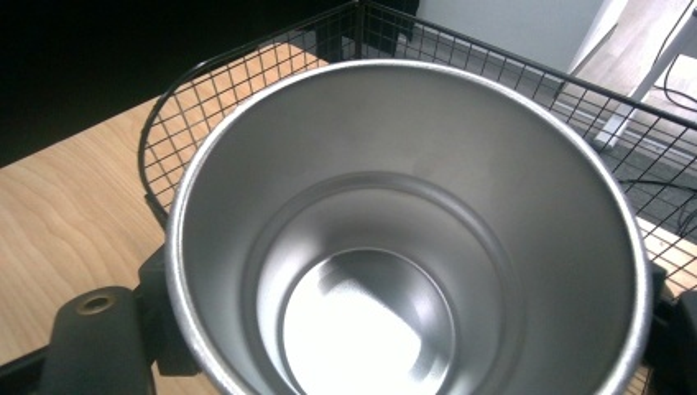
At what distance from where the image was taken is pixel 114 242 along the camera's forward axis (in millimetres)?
319

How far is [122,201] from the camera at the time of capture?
35.0 cm

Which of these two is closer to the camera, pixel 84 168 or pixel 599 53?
pixel 84 168

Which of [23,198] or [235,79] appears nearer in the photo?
[23,198]

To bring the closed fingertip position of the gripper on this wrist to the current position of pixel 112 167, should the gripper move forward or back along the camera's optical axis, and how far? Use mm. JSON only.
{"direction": "forward", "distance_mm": 270}

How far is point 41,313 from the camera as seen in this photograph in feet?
0.91

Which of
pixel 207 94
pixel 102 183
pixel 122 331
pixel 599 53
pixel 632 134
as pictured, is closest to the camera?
pixel 122 331

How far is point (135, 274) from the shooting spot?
11.78 inches

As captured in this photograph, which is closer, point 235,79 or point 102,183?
point 102,183

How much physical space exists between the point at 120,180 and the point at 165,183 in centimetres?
4.8

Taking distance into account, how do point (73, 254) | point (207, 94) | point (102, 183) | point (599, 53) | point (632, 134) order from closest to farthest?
point (73, 254) → point (102, 183) → point (207, 94) → point (632, 134) → point (599, 53)

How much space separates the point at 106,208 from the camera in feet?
1.13

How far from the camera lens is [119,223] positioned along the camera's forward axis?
1.094 feet

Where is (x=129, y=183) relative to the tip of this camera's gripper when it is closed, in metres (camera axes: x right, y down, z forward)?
(-0.234, -0.024, 0.253)

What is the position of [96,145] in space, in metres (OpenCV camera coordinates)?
(-0.286, -0.060, 0.404)

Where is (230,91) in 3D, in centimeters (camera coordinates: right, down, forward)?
(-15.6, -14.4, 48.0)

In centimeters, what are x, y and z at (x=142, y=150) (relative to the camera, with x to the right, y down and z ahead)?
(-12.1, -2.8, 21.0)

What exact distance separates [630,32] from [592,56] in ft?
1.44

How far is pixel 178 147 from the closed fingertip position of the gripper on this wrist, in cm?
35.7

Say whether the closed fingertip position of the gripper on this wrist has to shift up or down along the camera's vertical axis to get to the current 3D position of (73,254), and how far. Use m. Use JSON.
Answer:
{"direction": "down", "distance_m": 0.041}

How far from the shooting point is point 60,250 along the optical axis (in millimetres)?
313

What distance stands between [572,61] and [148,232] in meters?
1.79

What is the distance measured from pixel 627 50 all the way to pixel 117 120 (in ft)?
7.70

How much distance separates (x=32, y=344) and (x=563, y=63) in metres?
1.90

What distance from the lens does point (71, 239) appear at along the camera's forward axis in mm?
321

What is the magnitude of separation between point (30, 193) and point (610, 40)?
8.182 ft

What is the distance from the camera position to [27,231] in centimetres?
32.6
